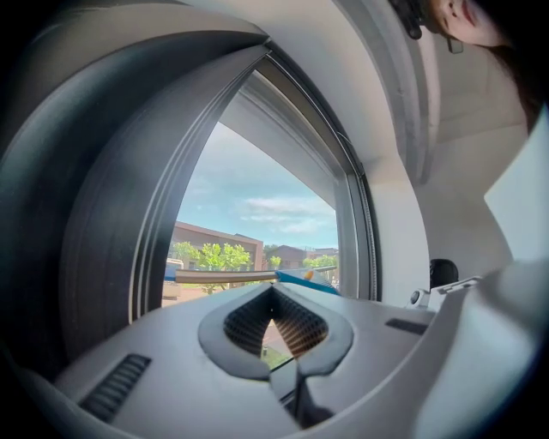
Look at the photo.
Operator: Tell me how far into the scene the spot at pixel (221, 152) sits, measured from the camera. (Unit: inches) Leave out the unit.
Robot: 12.7
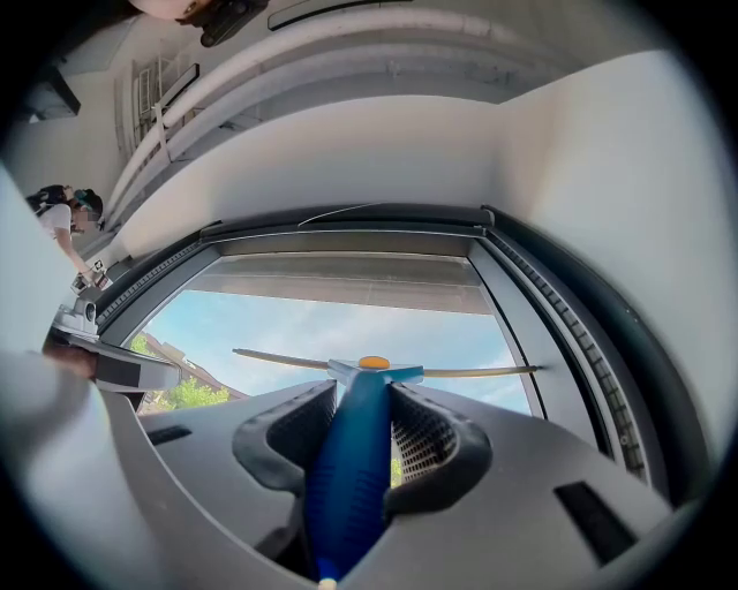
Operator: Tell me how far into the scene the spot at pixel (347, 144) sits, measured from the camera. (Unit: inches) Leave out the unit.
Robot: 13.0
